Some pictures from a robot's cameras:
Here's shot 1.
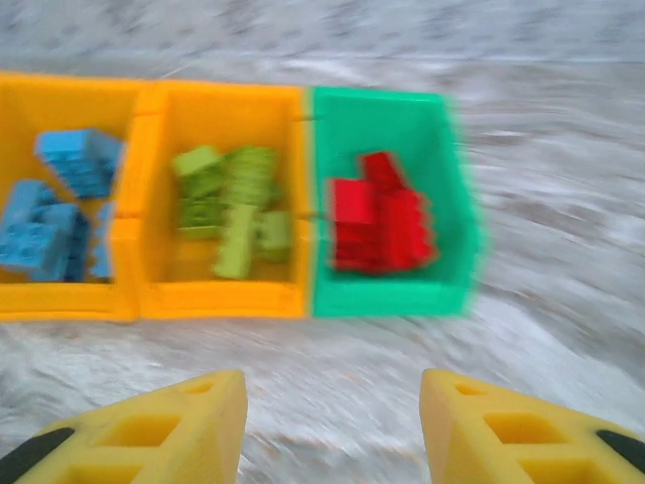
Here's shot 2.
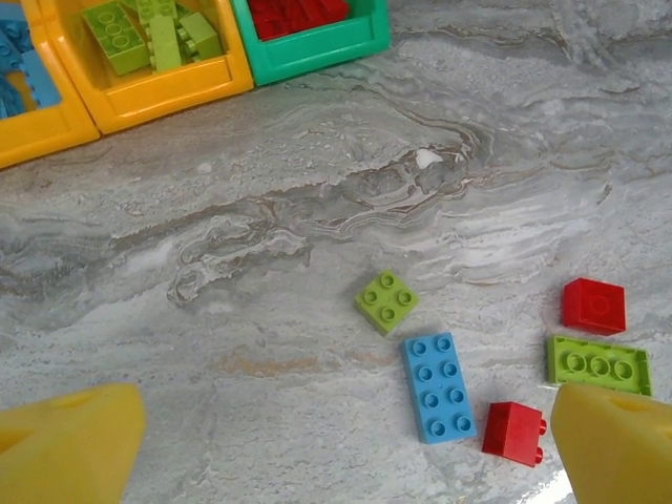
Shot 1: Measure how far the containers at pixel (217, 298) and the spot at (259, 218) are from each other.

7.6 centimetres.

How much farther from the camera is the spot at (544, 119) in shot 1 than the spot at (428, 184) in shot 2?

12.2 centimetres.

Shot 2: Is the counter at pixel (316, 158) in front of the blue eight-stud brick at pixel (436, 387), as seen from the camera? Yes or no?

No.

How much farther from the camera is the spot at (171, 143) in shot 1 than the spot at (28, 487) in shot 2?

25.7 centimetres.

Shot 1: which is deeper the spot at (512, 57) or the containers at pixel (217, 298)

The spot at (512, 57).

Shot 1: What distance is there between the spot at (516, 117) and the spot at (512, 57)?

10.3 centimetres.

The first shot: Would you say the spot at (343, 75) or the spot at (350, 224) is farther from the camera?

The spot at (343, 75).

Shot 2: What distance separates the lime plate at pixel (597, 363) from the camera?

27.6 centimetres.

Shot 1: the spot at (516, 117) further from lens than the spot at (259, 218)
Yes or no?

Yes.

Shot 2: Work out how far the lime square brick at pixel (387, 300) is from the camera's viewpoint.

27.4 centimetres.

